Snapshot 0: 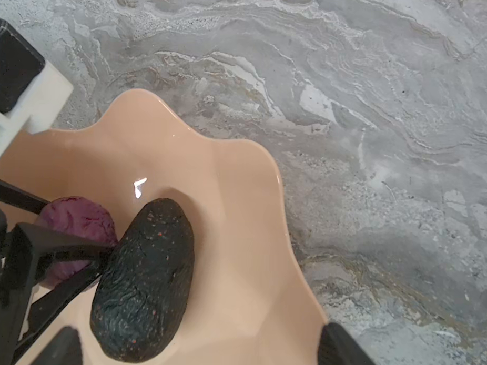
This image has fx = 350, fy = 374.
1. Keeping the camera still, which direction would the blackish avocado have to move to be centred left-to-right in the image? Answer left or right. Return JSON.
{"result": "right"}
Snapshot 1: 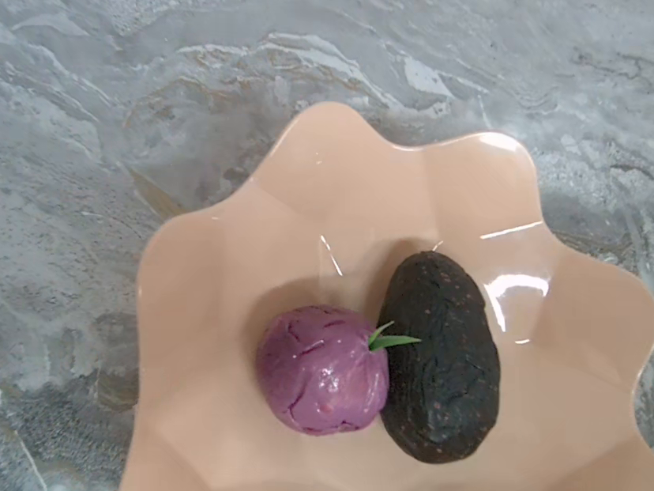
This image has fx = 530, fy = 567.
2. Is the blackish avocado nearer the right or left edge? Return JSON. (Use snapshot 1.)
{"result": "right"}
